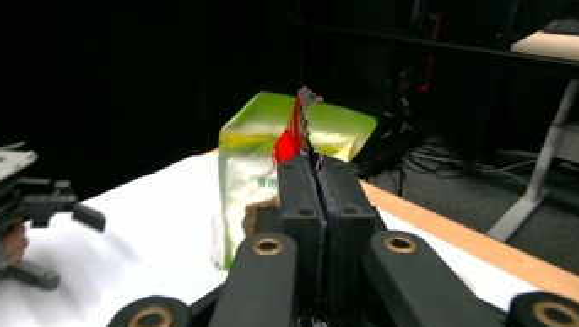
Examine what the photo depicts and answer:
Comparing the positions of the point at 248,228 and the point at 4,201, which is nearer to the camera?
the point at 248,228

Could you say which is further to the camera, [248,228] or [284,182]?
[248,228]

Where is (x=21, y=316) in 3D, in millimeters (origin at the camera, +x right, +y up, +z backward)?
(-286, -163, -381)

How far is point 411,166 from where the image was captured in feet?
6.458

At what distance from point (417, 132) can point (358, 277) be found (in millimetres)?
2135

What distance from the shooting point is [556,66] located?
0.915 meters

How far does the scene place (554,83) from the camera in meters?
1.742

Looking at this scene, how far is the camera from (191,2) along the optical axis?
129.8 centimetres

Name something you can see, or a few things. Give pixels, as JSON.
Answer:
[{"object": "red snack bag", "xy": [299, 117]}]

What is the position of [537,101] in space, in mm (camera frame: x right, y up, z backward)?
(1214, 302, -1816)

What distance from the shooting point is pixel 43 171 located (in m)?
1.119

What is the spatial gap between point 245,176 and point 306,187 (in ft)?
0.955

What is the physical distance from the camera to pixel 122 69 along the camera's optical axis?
3.945ft

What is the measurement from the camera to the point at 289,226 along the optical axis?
0.254 feet

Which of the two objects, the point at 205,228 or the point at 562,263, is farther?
the point at 562,263

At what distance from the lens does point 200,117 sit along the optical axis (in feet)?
4.905

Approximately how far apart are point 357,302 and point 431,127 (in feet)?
7.459

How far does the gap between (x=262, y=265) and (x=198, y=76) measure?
145.1cm
